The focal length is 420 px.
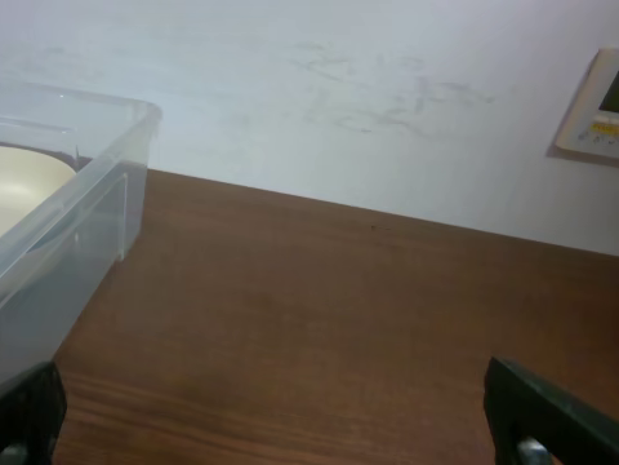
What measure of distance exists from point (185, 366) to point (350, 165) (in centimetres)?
39.7

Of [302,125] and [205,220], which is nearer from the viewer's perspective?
[205,220]

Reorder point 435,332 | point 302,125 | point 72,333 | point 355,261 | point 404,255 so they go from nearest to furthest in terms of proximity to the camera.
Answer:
1. point 72,333
2. point 435,332
3. point 355,261
4. point 404,255
5. point 302,125

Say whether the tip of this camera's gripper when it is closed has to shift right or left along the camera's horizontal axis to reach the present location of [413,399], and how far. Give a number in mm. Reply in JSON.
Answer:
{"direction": "right", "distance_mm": 90}

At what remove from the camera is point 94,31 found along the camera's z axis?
1.725 feet

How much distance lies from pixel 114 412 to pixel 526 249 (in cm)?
58.7

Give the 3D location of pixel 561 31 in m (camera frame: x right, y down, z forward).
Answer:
(0.306, -0.245, 0.542)

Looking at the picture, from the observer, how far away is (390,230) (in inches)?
23.56

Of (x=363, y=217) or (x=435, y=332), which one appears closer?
(x=435, y=332)

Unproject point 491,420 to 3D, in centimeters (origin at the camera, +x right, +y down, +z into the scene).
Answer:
(3.8, 4.0, 9.2)

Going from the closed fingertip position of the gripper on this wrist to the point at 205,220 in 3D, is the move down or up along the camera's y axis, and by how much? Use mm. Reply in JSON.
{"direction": "up", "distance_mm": 50}

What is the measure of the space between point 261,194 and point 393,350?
320mm

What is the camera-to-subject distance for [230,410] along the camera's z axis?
286mm

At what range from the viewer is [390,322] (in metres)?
0.415

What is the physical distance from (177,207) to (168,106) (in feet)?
0.515

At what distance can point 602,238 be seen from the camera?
67.4 cm

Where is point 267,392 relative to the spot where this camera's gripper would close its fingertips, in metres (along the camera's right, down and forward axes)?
(-0.021, 0.083, 0.213)

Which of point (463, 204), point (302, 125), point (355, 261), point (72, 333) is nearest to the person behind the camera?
point (72, 333)

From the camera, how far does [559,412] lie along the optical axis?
0.075 metres

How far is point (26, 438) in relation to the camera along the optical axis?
0.078 meters

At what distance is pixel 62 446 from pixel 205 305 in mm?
161

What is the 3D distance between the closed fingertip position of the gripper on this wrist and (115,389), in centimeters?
23.3

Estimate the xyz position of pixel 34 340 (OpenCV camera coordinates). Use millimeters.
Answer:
(-175, 69, 248)

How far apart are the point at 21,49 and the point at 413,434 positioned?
655 mm

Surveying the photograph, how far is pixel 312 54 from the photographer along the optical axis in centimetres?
54.8

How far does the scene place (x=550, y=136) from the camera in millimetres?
602
